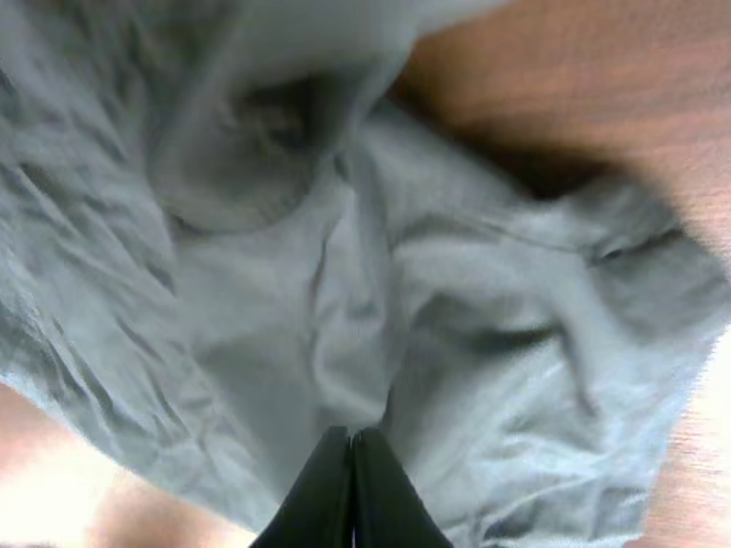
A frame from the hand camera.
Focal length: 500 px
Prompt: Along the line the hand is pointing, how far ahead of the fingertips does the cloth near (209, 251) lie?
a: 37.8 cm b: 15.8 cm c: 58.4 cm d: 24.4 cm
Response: b

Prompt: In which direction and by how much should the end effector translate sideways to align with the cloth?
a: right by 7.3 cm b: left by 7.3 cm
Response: b

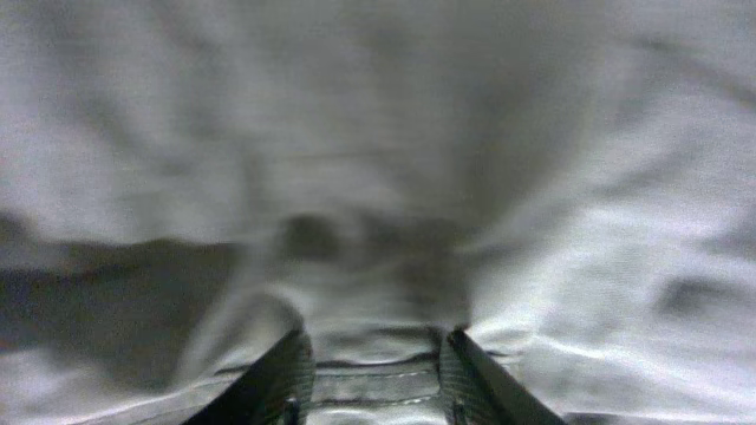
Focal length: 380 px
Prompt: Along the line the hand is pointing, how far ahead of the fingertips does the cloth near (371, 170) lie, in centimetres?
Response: 1.2 cm

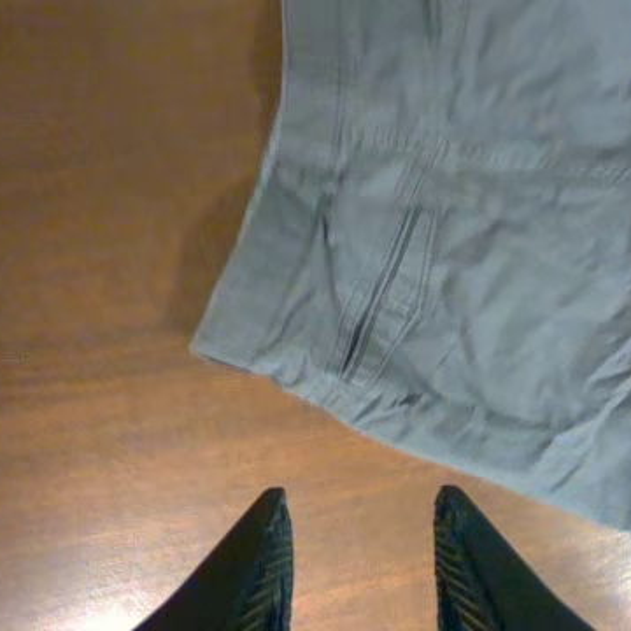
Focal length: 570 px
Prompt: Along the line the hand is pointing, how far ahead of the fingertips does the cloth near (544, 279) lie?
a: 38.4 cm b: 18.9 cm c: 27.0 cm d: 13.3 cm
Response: c

